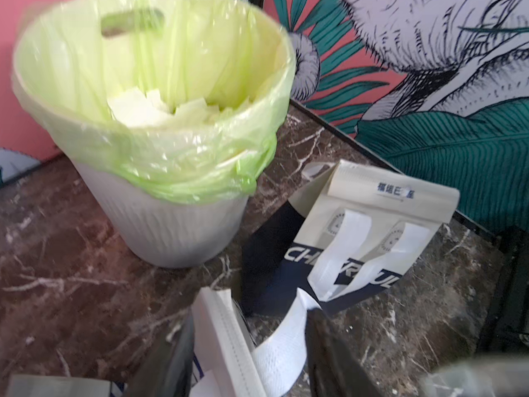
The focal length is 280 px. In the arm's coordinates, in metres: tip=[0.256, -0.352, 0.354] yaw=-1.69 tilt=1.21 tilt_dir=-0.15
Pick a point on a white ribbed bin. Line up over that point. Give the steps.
White ribbed bin: at (174, 235)
Spot straight below the gripper: (232, 359)
Offset right in the picture ≈ -0.066 m
Offset up in the picture ≈ 0.141 m
Picture right, in the arm's axes = (cos(yaw), sin(yaw)) = (cos(-1.69), sin(-1.69)) = (-0.119, -0.993)
Picture up, in the arm's axes = (-sin(yaw), cos(yaw)) = (0.993, -0.119)
Move = offset right × picture right + offset up × picture up = -0.066 × (-0.119, -0.993) + 0.141 × (0.993, -0.119) = (0.148, 0.049) m
New position = tip + move = (0.256, -0.352) + (0.148, 0.049) = (0.404, -0.303) m
Length of the move = √(0.148² + 0.049²) = 0.156 m
Lined up already (within 0.02 m)? 0.156 ≥ 0.02, so no
